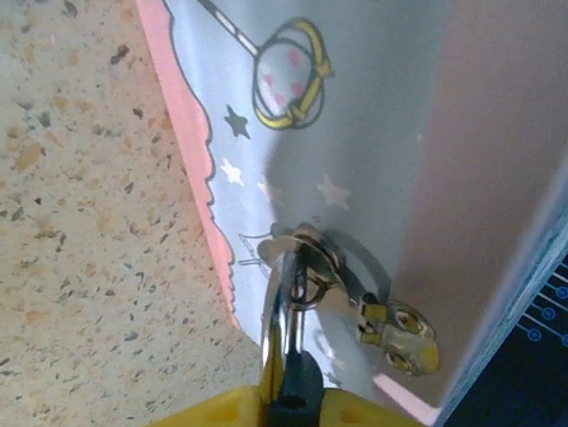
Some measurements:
1. Which one is more in the foreground, pixel (548, 320) or pixel (191, 22)?
pixel (191, 22)
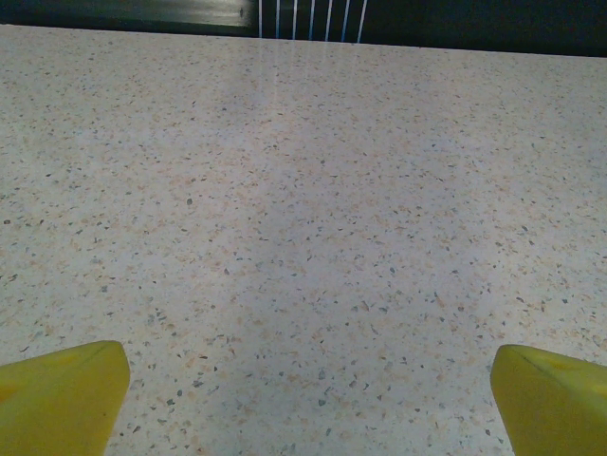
2. Which one is more in the foreground, pixel (211, 173) or pixel (299, 317)?
pixel (299, 317)
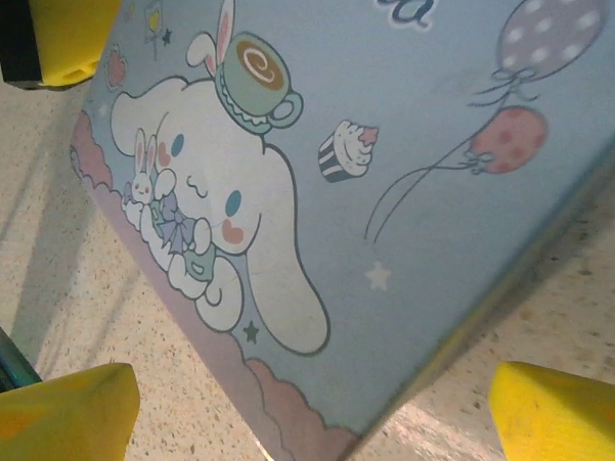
3. Which one is more in the foreground, pixel (468, 13) or pixel (272, 362)?
pixel (468, 13)
